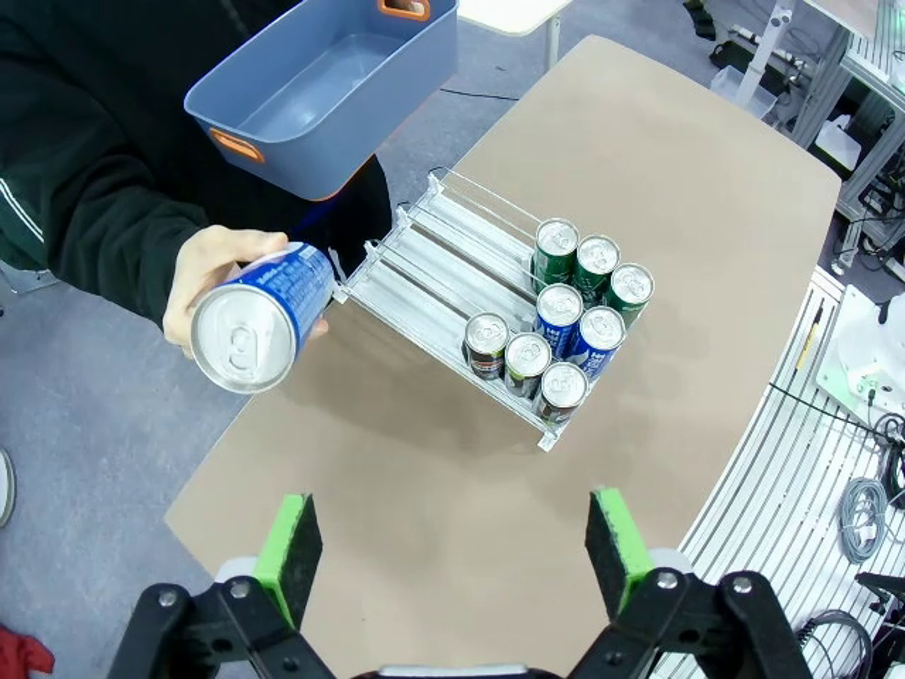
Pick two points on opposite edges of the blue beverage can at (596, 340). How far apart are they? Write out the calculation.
Actual size ≈ 4.7 cm
Edges: (578, 328), (614, 352)
Apparent size = sqrt((614 - 578)^2 + (352 - 328)^2) = 43 px
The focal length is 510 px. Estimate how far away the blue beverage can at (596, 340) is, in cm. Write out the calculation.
Depth = focal length * actual size / apparent size = 510 * 4.7 / 43 = 55.7 cm
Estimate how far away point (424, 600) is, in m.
0.593
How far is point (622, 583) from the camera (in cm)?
10.4
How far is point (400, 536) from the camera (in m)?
0.623
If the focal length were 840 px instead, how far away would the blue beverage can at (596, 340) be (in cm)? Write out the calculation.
Depth = focal length * actual size / apparent size = 840 * 4.7 / 43 = 91.8 cm
